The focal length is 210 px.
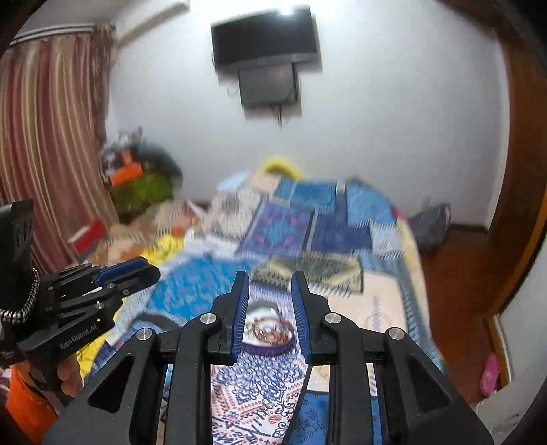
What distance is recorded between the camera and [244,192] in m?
0.82

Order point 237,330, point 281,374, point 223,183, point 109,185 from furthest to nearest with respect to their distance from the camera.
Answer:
point 109,185 > point 223,183 > point 281,374 > point 237,330

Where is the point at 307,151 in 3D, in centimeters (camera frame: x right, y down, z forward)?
(29.4, -54.0, 144.9)

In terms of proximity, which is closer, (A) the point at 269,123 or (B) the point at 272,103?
(B) the point at 272,103

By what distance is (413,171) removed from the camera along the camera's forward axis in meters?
1.28

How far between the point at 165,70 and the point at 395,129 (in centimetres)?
190.6

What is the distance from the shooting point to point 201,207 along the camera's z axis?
3.899 ft

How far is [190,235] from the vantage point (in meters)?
0.87

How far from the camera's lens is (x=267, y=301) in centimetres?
35.9

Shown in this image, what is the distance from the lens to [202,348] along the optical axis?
63 mm

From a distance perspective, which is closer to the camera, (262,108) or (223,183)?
(223,183)

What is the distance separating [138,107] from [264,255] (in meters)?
2.00

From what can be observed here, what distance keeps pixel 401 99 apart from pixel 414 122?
0.18m

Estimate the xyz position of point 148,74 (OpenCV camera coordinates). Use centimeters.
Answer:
(-109.8, -140.7, 133.9)

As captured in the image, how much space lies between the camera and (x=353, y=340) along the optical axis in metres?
0.07

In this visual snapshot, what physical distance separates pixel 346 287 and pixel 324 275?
5.9 centimetres

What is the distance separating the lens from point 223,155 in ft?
5.33

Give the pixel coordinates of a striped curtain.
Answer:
(44, 137)
